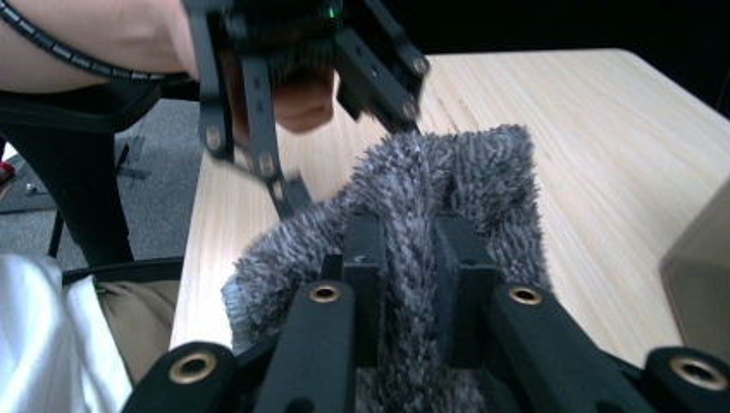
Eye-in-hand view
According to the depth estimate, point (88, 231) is 456 millimeters from the camera.
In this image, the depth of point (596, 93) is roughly 478 millimeters.
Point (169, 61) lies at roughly 277 millimeters from the camera.
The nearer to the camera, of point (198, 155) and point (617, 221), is point (617, 221).
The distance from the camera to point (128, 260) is 516 millimeters.
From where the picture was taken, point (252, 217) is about 313 millimeters away.
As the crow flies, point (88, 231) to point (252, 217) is 285 millimeters.
